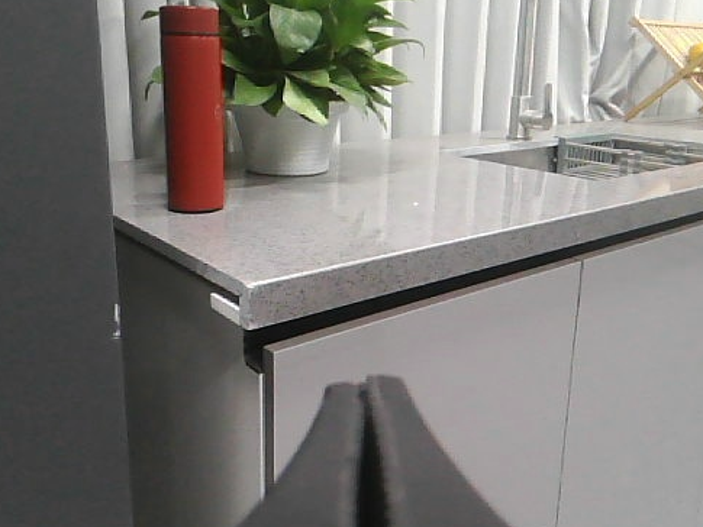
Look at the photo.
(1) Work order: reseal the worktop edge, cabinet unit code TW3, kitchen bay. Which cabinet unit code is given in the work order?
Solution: The cabinet unit code is TW3.
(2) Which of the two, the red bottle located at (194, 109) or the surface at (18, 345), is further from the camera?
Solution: I think the red bottle located at (194, 109).
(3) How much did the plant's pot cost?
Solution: I can't tell its price from the photo.
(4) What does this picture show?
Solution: It shows a speckled grey kitchen counter with a red cylindrical flask, a leafy plant in a white pot and a sink with a tap, above plain pale cabinet doors.
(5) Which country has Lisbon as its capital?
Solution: Portugal
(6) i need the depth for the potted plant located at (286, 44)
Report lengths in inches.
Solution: Somewhere near 39.7 inches.
